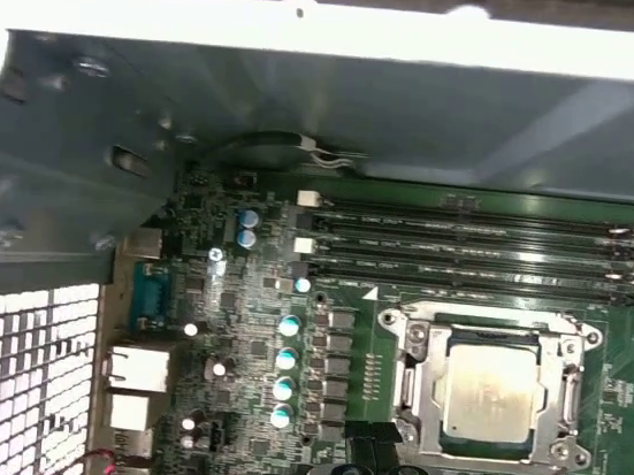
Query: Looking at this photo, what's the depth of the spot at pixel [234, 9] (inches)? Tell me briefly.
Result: 2.5 inches or so.
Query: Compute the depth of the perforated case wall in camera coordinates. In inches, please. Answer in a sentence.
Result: It's 5.5 inches away.
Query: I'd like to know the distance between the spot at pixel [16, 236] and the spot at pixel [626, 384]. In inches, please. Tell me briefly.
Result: Just about 9.5 inches.
